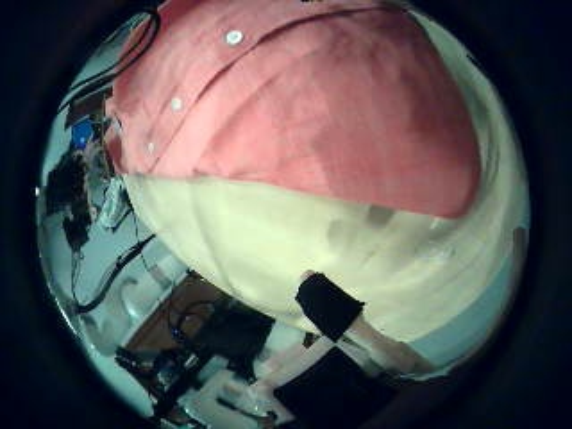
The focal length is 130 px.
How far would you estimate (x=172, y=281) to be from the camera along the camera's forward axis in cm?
35.5

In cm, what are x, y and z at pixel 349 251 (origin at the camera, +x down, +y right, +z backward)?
(3.6, 6.1, -11.1)

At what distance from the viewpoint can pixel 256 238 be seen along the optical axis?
0.493ft

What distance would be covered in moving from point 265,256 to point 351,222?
10.8cm

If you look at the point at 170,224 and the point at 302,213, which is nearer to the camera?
the point at 302,213

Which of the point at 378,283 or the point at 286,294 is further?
the point at 286,294

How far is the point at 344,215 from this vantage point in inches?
3.86

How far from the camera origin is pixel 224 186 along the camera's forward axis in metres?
0.13

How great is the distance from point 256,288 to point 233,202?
174 mm

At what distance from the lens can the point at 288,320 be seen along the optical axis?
0.870 feet

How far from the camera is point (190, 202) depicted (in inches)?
6.82

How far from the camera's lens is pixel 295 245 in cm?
13.3

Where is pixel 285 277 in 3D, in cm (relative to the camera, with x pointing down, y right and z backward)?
(9.0, 0.5, -16.9)

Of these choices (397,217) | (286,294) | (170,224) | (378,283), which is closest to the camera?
(397,217)

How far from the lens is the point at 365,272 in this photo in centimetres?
11.6

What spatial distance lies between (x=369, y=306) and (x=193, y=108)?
12.58 inches

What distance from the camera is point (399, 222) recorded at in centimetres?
8.2

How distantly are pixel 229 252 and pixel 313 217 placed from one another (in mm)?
148

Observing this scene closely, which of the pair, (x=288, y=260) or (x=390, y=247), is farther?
(x=288, y=260)

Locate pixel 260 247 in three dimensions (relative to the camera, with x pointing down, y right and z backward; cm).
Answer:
(4.4, -2.6, -15.6)

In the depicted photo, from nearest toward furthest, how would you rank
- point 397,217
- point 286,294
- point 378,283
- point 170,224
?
point 397,217 → point 378,283 → point 286,294 → point 170,224

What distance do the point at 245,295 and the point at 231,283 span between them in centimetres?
4.6

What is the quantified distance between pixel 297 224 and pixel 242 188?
0.201 ft
